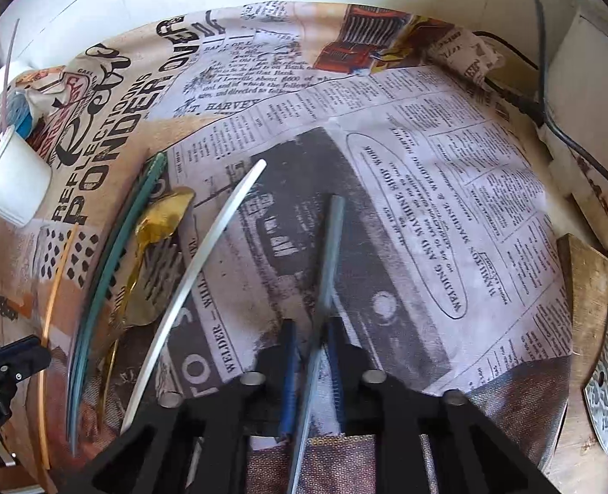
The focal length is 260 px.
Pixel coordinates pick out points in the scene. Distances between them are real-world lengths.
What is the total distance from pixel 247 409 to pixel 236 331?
6.2cm

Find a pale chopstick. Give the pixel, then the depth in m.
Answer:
(187, 280), 0.131 m

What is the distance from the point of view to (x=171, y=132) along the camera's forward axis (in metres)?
0.18

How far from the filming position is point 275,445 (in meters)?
0.10

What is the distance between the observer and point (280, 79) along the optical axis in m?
0.20

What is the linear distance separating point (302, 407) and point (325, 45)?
31.9 cm

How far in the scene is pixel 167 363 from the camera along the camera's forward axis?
119mm

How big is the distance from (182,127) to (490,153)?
0.25 metres

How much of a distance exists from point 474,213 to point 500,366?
9.7 centimetres

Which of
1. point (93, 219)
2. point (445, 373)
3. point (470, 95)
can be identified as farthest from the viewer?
point (470, 95)

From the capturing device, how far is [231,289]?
0.437ft

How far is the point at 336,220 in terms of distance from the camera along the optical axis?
142 mm

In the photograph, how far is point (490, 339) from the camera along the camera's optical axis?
0.374ft

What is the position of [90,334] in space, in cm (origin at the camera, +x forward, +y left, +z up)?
(12.2, 13.9, -5.4)

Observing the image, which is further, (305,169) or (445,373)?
(305,169)

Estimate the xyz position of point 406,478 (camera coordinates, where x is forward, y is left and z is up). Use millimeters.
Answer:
(37, -22, -49)

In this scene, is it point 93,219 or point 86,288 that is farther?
point 93,219

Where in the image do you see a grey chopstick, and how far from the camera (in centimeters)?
(330, 254), 13.5 centimeters

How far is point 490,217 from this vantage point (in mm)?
141
